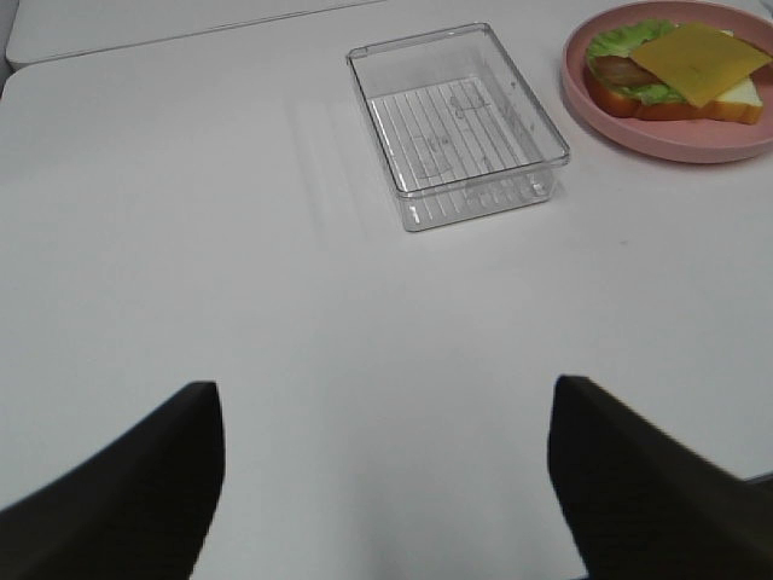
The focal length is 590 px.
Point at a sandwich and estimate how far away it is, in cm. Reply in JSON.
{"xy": [654, 69], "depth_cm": 51.4}
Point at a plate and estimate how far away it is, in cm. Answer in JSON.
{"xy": [704, 139], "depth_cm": 50.1}
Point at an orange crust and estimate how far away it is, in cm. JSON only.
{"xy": [610, 102], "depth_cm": 51.8}
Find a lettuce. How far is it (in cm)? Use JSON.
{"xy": [612, 42], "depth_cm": 55.1}
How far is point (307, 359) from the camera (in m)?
0.401
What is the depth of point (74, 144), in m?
0.555
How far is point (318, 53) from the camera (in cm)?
62.0
